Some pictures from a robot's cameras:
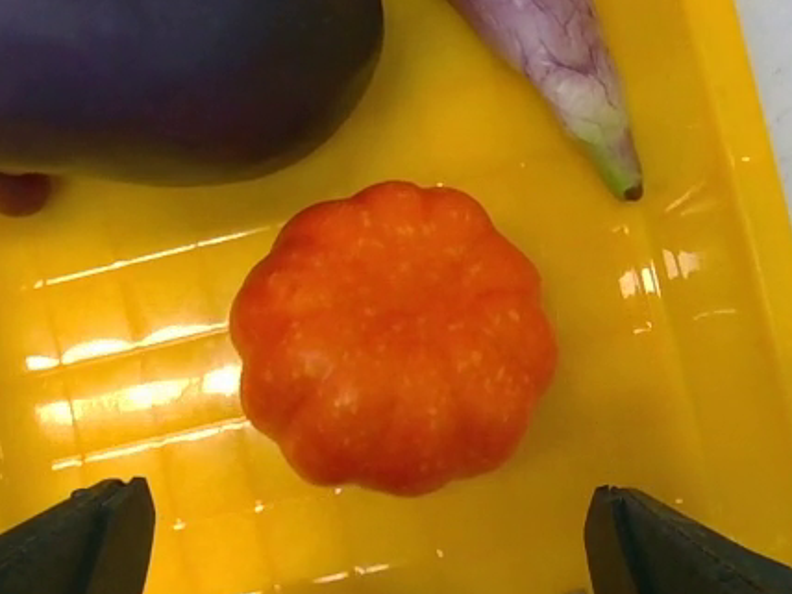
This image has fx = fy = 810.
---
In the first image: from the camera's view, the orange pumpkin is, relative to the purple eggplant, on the right.
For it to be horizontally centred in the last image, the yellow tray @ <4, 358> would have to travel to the right.
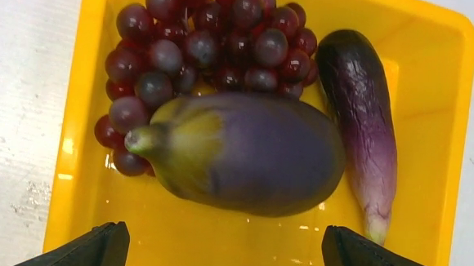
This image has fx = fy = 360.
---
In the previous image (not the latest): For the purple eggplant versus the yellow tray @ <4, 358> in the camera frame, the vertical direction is up.
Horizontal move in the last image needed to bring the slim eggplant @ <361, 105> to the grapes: left.
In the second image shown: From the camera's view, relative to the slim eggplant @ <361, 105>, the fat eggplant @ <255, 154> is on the left.
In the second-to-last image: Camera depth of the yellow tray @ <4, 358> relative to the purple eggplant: farther.
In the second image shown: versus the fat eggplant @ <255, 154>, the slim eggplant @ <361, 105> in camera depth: farther
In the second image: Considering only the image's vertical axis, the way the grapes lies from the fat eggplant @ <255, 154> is up.
